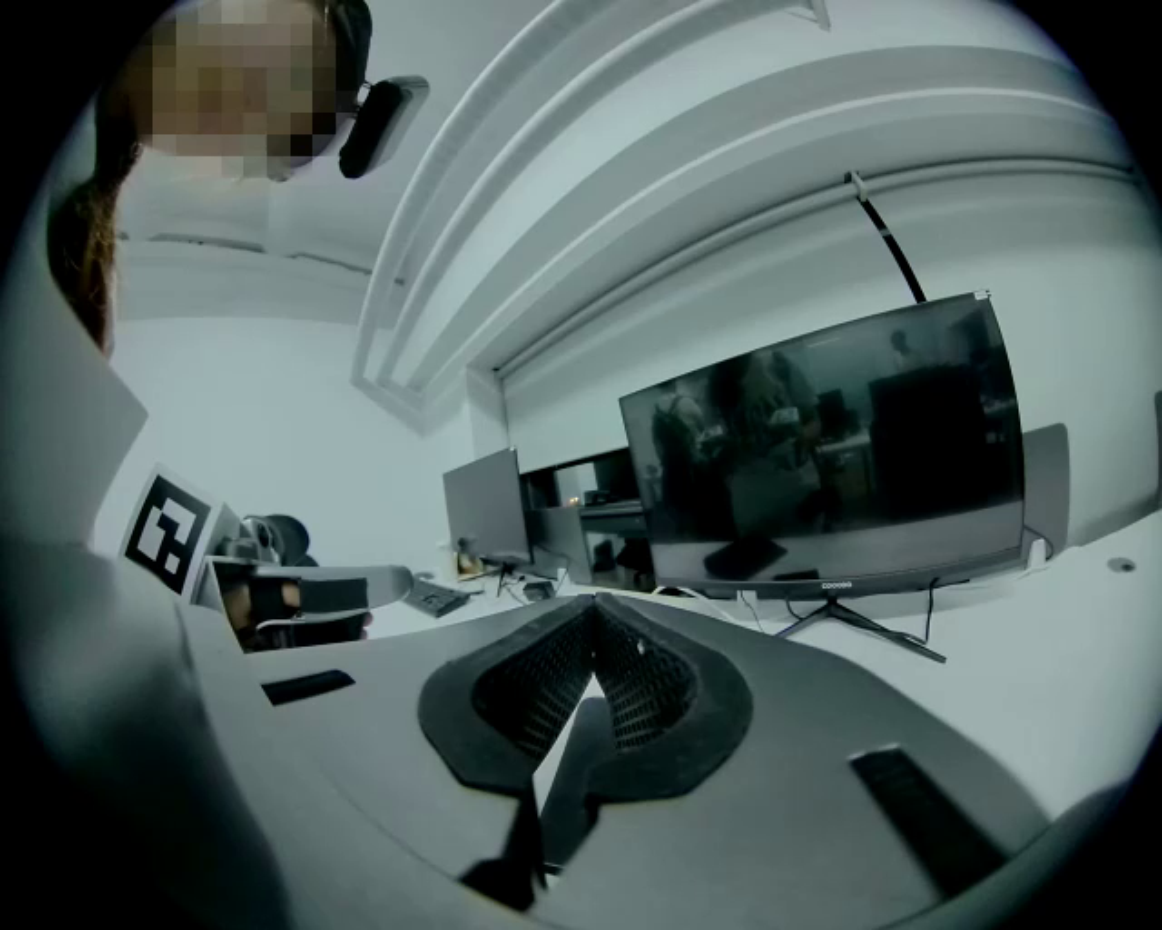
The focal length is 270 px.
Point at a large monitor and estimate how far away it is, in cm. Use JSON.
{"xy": [482, 493], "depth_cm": 92.7}
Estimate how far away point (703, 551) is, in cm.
42.3
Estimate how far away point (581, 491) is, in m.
1.36
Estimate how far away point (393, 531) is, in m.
1.55
